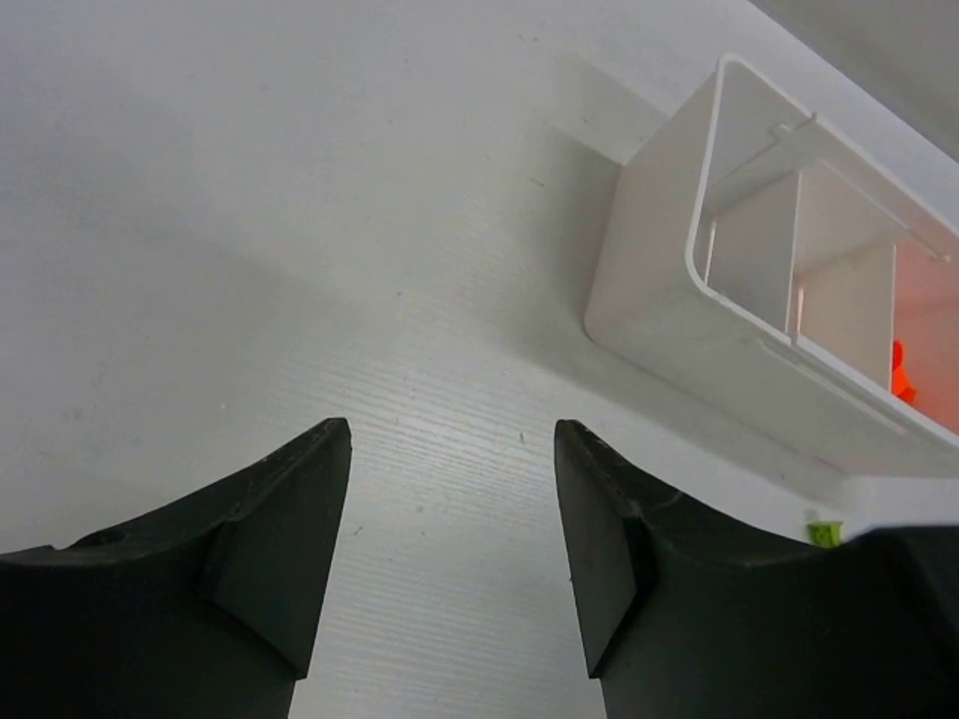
The forward offset of the stray green brick from the gripper's fingertips along the tool axis is 6.6 cm.
From the hand's current position, the stray green brick is to the right.
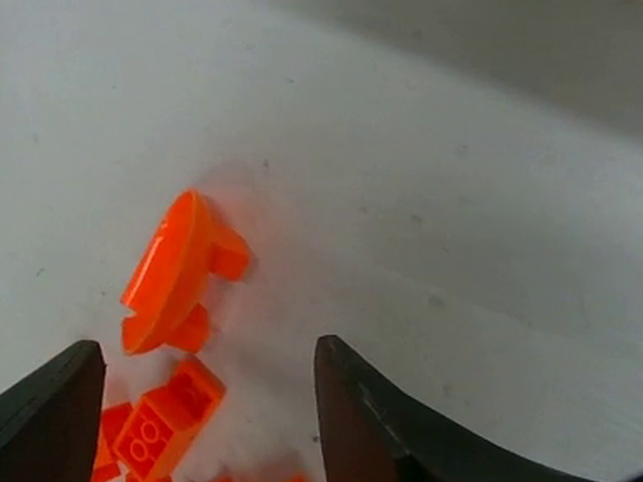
The forward offset of the orange lego @ (192, 244) from the gripper's fingertips along the tool axis is 3.5 cm.
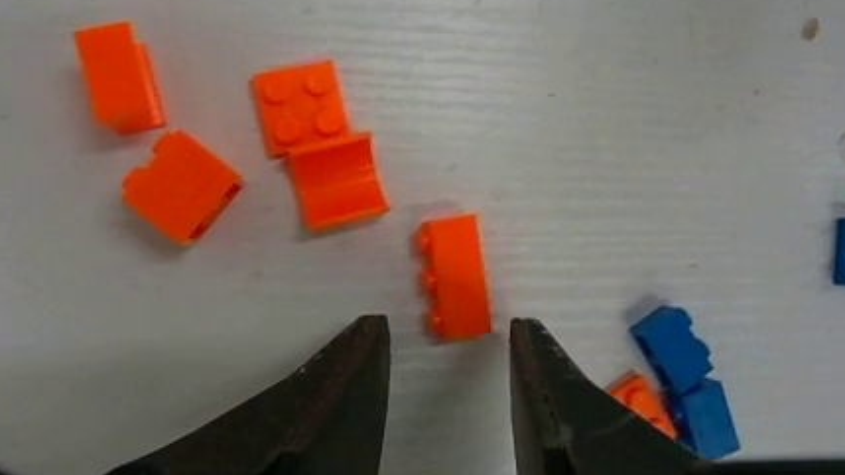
The forward offset of the orange brick @ (184, 188) from the gripper's fingertips along the tool axis is 1.0 cm.
